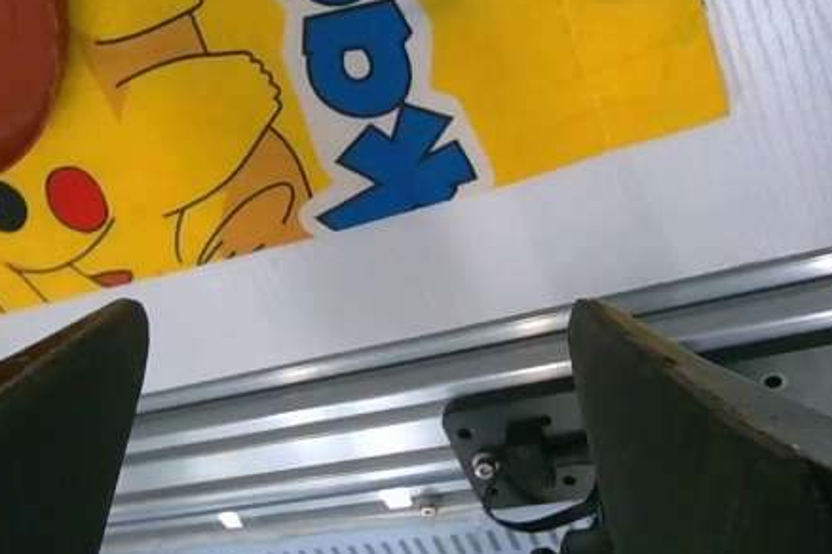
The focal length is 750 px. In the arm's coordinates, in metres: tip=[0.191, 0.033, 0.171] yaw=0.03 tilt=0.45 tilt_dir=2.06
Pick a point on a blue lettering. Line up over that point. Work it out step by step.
Blue lettering: at (415, 173)
Where the gripper would land: (447, 78)
Error right in the image ≈ -0.011 m
Error up in the image ≈ -0.043 m
Image right, in the arm's axes = (cos(yaw), sin(yaw)) = (cos(0.03), sin(0.03)) = (1.000, 0.030)
Image up, in the arm's axes = (-sin(yaw), cos(yaw)) = (-0.030, 1.000)
Move = error right × image right + error up × image up = -0.011 × (1.000, 0.030) + (-0.043) × (-0.030, 1.000) = (-0.010, -0.043) m
New position = tip + move = (0.191, 0.033) + (-0.010, -0.043) = (0.181, -0.010) m
Distance to move = √((-0.010)² + (-0.043)²) = 0.044 m
Lined up already (within 0.02 m)? 0.044 ≥ 0.02, so no
